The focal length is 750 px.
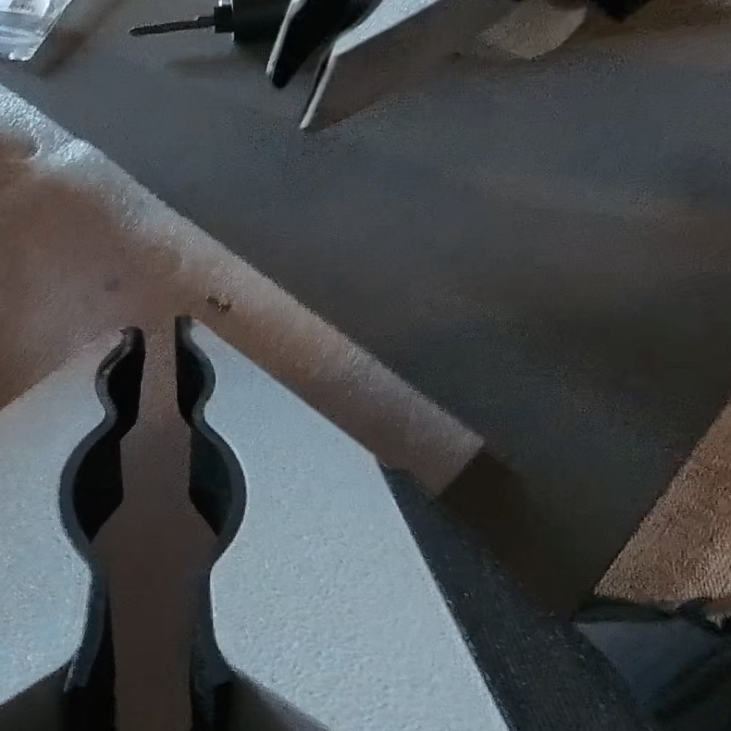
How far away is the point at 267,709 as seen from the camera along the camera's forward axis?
0.218ft

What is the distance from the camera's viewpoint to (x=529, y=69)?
0.30m

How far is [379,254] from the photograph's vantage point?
0.25 metres

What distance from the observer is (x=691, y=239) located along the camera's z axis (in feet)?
0.88

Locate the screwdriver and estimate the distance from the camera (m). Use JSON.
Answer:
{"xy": [229, 18], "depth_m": 0.284}

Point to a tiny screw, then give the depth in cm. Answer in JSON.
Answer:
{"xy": [217, 302], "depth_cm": 22.9}

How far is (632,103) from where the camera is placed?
0.972 ft

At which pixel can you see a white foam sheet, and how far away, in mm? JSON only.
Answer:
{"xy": [46, 240], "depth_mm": 230}

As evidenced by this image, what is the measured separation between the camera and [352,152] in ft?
0.89

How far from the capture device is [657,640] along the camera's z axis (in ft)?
1.18
